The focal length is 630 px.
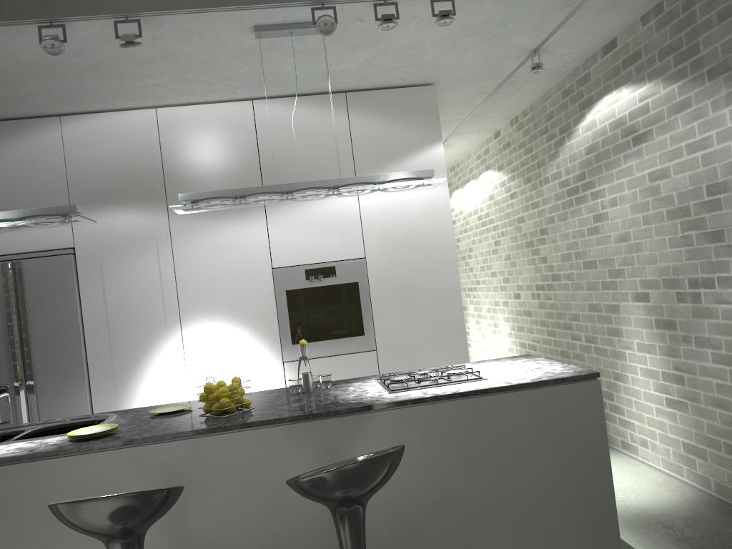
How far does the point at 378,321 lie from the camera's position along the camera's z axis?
15.6ft

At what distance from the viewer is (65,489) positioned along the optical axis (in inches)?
105

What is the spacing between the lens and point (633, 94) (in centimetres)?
419

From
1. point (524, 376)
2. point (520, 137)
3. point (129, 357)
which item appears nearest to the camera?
point (524, 376)

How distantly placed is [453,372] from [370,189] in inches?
43.0

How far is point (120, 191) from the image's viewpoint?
4581 millimetres

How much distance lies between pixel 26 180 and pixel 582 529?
4.19m

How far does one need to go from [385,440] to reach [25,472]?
1.53m

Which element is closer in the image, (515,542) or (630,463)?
(515,542)

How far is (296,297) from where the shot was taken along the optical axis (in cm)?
470

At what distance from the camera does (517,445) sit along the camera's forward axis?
291cm

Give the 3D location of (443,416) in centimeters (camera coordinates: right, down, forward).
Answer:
(35, 64, 288)

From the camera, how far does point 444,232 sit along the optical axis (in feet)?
15.9

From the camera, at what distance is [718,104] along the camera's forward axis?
341 centimetres

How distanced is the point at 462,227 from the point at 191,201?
5621 mm

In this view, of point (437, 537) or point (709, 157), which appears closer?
point (437, 537)

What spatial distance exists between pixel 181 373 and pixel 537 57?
3.44 meters

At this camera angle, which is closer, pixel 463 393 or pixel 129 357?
pixel 463 393

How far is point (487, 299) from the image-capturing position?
25.8ft

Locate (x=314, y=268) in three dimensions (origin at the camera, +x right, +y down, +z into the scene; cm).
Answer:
(-38, -5, 472)

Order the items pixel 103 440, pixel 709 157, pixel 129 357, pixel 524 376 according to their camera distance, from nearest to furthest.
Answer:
1. pixel 103 440
2. pixel 524 376
3. pixel 709 157
4. pixel 129 357

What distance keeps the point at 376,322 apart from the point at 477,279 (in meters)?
3.66

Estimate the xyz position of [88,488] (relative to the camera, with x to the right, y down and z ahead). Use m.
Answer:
(-1.18, 0.91, 2.69)
